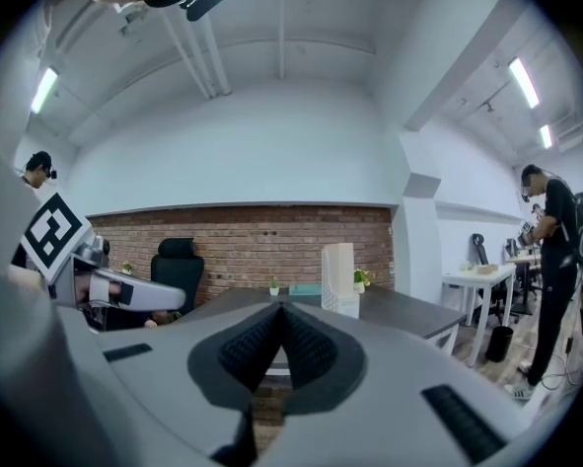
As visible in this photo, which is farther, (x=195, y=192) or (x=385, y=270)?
(x=385, y=270)

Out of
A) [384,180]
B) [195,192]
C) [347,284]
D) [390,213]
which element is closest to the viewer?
[347,284]

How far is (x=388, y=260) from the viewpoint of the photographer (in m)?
1.208

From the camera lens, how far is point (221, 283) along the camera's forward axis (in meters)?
1.109

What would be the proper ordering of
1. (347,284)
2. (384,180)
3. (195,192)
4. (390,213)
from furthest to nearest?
(390,213) → (384,180) → (195,192) → (347,284)

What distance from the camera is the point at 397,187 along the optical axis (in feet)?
3.670

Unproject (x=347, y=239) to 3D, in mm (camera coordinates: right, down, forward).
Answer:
(471, 51, 1207)

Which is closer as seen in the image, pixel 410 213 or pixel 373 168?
pixel 410 213

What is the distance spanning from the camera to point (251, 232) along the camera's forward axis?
1171 millimetres

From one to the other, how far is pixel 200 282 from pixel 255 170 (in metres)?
1.040

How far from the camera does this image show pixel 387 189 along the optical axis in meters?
1.146

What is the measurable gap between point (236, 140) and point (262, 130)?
0.256 m

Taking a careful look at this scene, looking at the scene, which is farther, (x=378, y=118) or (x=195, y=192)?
(x=378, y=118)

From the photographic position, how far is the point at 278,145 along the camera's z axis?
1.144 metres

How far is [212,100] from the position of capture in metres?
1.201

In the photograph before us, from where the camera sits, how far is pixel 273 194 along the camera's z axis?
1084mm

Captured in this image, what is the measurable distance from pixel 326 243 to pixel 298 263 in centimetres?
27.4

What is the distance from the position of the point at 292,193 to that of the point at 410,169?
96.3 cm

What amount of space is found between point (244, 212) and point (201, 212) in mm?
394

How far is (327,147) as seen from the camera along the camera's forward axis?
3.825 ft

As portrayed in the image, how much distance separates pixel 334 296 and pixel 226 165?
121.1 cm

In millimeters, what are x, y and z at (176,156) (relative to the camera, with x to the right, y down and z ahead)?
(-1104, -736, 1099)

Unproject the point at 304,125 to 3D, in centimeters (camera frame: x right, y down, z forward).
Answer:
(12.6, -98.9, 118.5)
